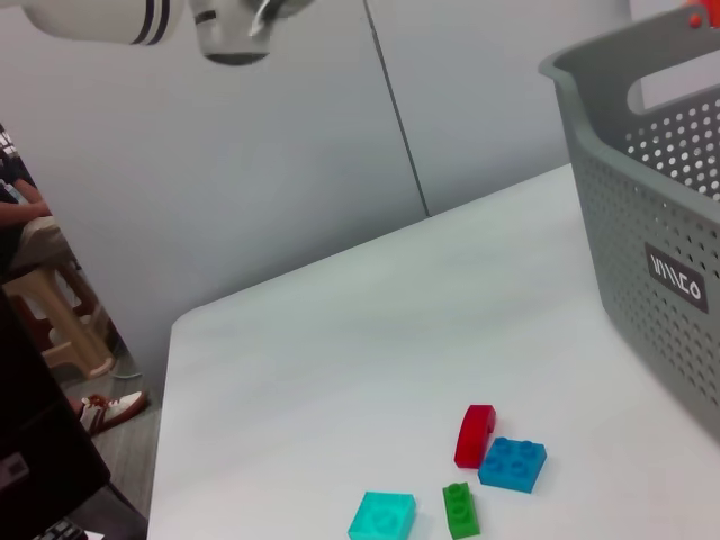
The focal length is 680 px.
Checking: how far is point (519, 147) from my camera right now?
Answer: 0.829 m
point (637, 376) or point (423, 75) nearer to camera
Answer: Point (637, 376)
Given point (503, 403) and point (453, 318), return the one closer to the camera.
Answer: Point (503, 403)
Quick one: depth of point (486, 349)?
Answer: 0.528 m
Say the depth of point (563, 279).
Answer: 0.582 m
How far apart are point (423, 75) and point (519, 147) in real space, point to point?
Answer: 0.150 m
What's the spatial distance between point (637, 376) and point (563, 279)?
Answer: 0.146 m
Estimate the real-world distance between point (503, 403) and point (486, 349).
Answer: 0.067 m
